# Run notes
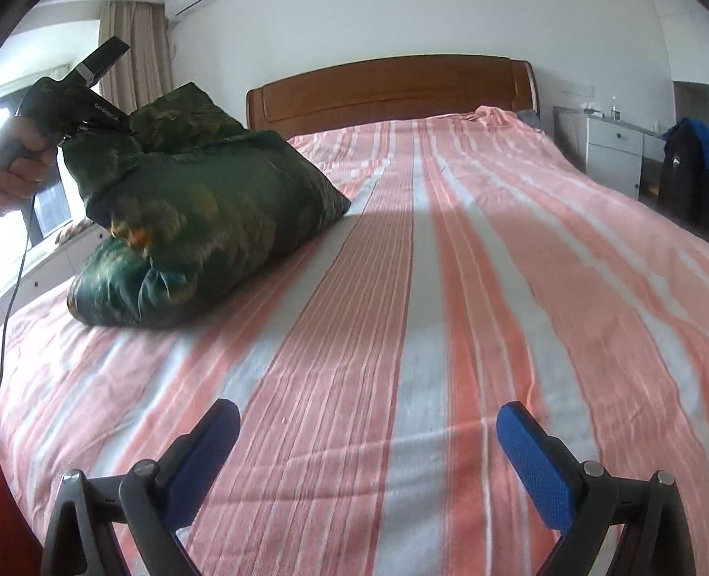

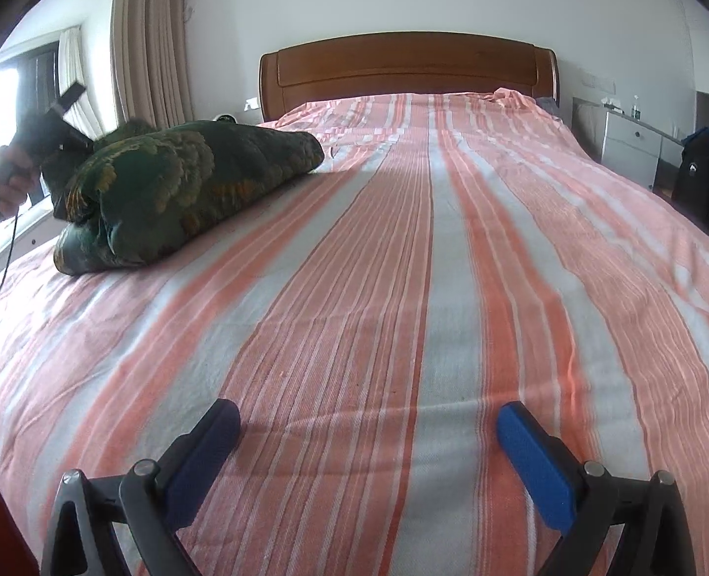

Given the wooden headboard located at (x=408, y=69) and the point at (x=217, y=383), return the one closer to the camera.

The point at (x=217, y=383)

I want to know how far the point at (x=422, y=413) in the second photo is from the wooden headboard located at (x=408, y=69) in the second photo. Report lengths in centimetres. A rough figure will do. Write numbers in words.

One hundred seventy-five centimetres

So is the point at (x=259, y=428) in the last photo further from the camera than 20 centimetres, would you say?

No

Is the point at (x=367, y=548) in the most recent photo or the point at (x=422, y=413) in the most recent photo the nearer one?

The point at (x=367, y=548) in the most recent photo

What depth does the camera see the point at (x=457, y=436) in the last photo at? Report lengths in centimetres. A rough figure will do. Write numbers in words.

Ten centimetres

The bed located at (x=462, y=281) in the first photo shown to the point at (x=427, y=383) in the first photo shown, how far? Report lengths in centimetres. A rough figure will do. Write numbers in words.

Twelve centimetres

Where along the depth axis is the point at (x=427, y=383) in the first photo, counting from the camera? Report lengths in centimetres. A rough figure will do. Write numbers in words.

Sixteen centimetres

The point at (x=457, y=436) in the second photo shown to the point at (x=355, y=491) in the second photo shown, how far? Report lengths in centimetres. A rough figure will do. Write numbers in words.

Four centimetres

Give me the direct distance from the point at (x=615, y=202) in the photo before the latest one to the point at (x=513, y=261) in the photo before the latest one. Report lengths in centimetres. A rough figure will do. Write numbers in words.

Thirty-six centimetres

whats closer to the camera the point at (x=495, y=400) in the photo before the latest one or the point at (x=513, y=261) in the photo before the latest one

The point at (x=495, y=400) in the photo before the latest one

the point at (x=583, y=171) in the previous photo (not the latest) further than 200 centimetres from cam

No

